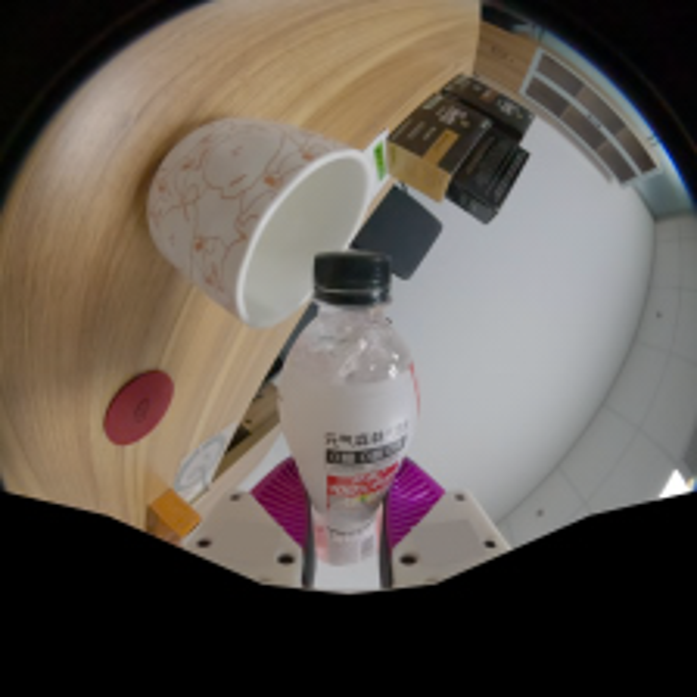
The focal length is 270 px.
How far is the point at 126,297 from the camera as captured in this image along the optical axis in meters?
0.118

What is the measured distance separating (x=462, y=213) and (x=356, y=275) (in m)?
1.643

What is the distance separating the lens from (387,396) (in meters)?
0.084

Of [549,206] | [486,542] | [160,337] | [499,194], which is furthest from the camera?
[549,206]

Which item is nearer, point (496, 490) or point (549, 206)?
point (549, 206)

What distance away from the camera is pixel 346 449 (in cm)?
8.6

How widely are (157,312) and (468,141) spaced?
0.390m

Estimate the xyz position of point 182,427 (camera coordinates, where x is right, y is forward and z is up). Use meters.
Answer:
(-0.212, 0.287, -0.102)

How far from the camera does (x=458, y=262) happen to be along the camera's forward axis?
142.3 centimetres

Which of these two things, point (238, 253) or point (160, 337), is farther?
point (160, 337)

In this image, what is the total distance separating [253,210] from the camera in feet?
0.219

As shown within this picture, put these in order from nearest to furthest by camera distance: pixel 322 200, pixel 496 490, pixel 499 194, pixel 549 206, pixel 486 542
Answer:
pixel 486 542
pixel 322 200
pixel 499 194
pixel 549 206
pixel 496 490

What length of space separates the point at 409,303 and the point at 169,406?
55.56 inches

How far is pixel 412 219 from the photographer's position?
3.883ft

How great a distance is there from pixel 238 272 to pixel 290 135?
53mm

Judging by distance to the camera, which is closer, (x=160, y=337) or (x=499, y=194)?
(x=160, y=337)

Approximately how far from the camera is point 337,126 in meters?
0.179

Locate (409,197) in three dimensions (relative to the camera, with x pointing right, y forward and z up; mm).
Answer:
(292, 1153, 726)

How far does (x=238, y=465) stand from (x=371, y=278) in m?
0.908

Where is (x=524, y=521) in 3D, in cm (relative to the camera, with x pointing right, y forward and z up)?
(136.3, 142.1, -135.0)

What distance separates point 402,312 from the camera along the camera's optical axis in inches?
59.82

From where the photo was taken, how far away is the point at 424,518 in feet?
0.276

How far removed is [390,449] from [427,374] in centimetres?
153.0
